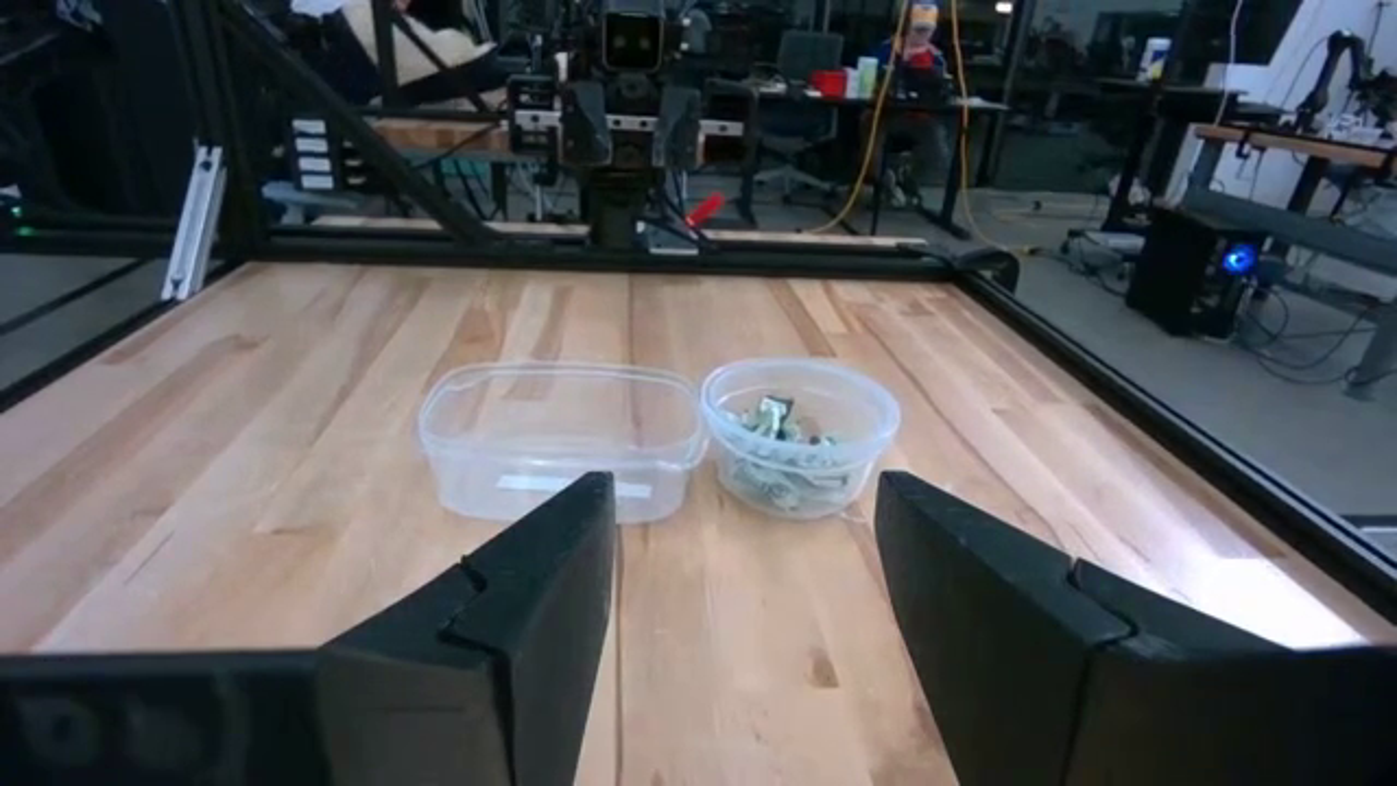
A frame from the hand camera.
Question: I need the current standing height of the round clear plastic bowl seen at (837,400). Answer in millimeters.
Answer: 53

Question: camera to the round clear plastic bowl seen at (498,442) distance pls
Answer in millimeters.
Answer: 420

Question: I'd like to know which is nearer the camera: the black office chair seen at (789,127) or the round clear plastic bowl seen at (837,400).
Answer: round clear plastic bowl

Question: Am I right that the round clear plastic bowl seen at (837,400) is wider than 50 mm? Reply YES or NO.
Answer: YES

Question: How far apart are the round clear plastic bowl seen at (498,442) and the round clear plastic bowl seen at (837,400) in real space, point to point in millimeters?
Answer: 199

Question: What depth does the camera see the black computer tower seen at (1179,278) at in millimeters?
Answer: 2876

